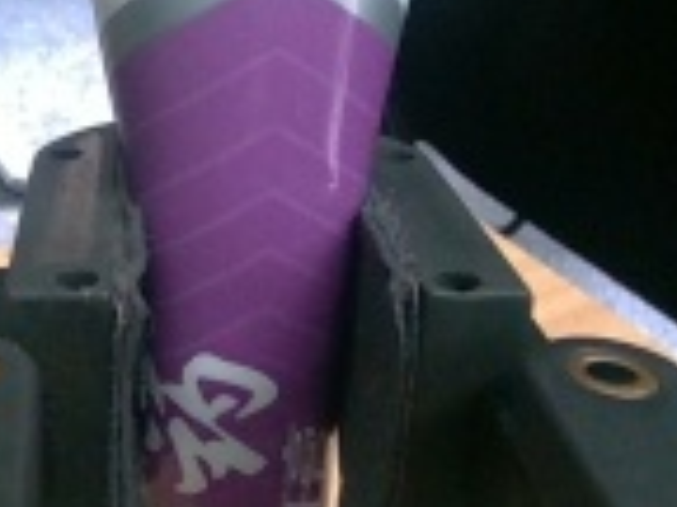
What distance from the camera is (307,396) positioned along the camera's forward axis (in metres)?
0.09

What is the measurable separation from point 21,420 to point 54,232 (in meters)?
0.02

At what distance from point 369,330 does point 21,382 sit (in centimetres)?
3.1

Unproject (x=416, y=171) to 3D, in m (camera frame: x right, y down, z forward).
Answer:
(0.007, -0.008, 0.099)

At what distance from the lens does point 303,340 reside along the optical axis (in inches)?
3.62

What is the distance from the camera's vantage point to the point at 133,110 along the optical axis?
86 mm

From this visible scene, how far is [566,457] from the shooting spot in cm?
7.1

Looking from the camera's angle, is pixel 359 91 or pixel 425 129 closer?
pixel 359 91

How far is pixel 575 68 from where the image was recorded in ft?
4.67

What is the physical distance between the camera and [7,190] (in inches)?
60.25

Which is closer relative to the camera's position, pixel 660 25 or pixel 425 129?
pixel 660 25

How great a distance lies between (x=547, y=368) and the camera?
0.258 ft

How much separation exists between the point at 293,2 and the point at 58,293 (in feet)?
0.10

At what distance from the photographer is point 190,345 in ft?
0.29

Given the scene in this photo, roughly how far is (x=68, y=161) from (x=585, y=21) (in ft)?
4.52

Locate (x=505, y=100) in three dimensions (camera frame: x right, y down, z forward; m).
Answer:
(0.228, -0.219, 1.516)

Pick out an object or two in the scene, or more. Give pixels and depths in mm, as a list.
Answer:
- tube (260,161): 86 mm
